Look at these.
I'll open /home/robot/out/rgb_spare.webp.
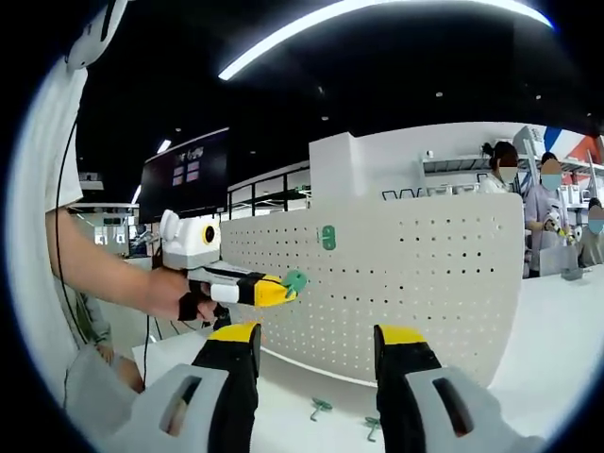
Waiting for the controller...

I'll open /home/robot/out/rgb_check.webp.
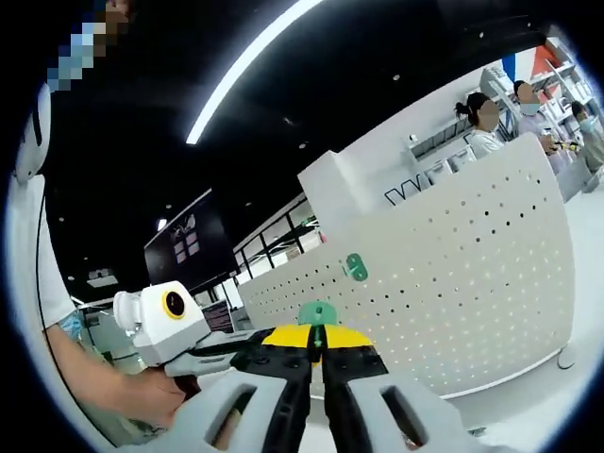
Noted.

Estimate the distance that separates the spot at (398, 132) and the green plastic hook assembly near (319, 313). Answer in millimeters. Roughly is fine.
~2958 millimetres

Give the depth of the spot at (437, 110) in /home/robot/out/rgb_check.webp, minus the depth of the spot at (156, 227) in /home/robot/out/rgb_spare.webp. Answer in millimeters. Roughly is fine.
-1324 millimetres

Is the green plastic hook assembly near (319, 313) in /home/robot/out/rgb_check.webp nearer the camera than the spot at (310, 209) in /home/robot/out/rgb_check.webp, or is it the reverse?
the green plastic hook assembly near (319, 313) in /home/robot/out/rgb_check.webp

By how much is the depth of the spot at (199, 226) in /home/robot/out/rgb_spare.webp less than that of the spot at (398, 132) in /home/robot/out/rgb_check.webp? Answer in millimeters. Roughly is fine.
2183 millimetres

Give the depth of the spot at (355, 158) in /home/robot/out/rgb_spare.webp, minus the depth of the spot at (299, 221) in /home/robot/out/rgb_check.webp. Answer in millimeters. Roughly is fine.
-1410 millimetres

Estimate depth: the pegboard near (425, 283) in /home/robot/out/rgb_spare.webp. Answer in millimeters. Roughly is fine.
~273 millimetres

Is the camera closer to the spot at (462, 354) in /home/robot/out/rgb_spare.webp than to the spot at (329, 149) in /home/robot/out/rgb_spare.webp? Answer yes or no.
yes

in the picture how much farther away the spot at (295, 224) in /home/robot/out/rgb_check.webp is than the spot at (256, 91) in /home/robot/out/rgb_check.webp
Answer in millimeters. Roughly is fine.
~2635 millimetres

